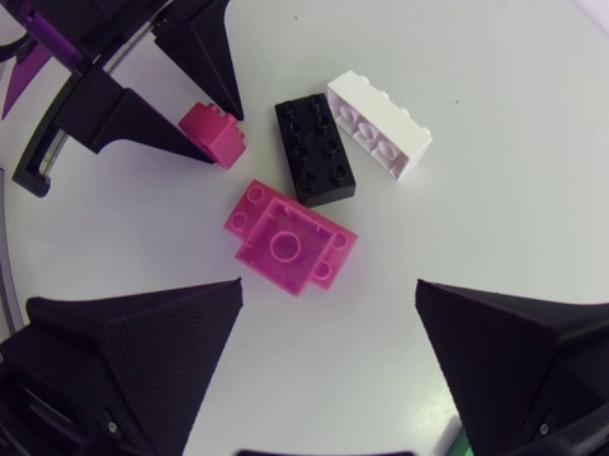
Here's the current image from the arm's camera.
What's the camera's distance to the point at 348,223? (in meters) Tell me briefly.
0.161 m or so.
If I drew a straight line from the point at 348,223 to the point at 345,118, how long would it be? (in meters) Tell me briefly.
Straight line: 0.063 m.
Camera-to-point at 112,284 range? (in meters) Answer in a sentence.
I'd say 0.168 m.
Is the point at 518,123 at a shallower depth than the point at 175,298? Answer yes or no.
no
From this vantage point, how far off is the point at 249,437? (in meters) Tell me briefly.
Approximately 0.140 m.
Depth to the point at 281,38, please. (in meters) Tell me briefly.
0.198 m.
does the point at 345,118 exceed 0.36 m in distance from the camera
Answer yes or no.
no
